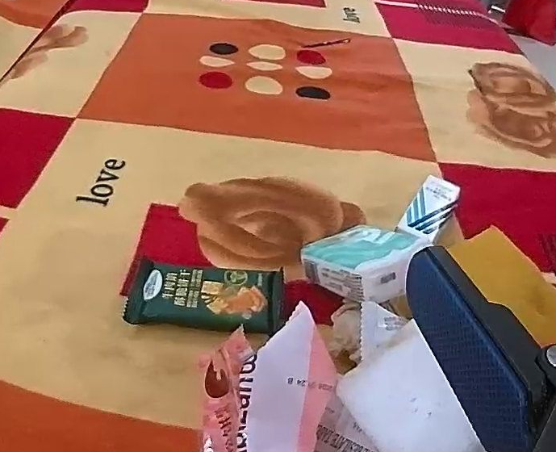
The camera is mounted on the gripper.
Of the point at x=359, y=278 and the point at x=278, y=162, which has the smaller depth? Closer: the point at x=359, y=278
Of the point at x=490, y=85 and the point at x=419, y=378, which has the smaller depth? Closer: the point at x=419, y=378
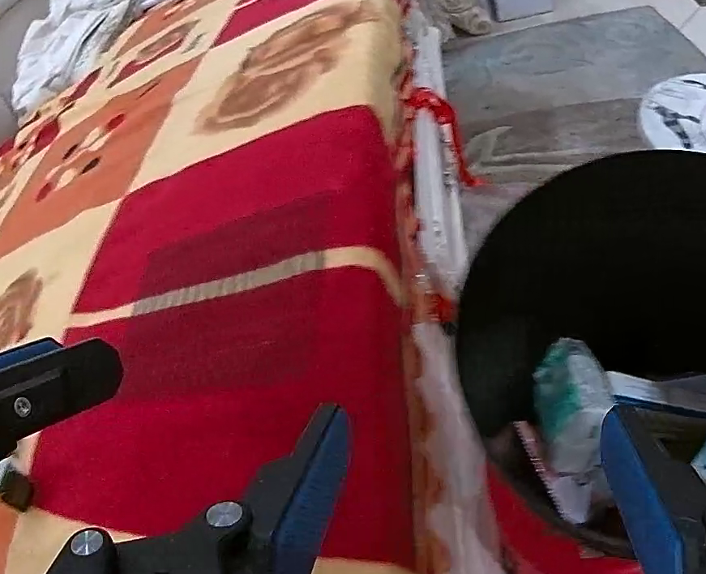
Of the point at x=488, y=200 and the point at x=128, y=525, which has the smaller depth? Closer: the point at x=128, y=525
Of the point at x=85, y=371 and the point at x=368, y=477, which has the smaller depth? Closer: the point at x=85, y=371
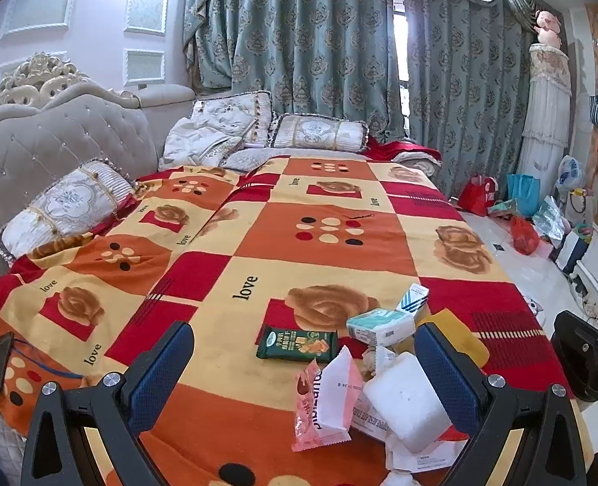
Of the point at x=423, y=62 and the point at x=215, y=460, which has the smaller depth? Closer: the point at x=215, y=460
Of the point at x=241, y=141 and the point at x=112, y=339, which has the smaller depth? Closer: the point at x=112, y=339
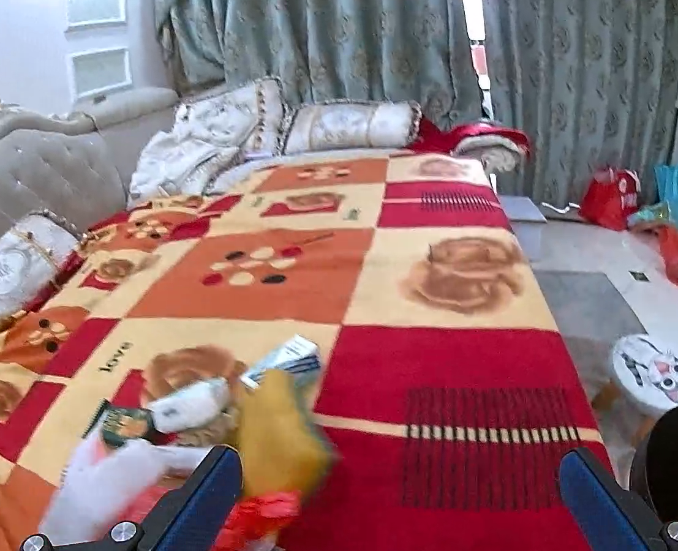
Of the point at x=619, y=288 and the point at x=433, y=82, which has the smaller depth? Closer: the point at x=619, y=288
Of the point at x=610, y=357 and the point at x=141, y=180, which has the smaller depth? Closer: the point at x=610, y=357
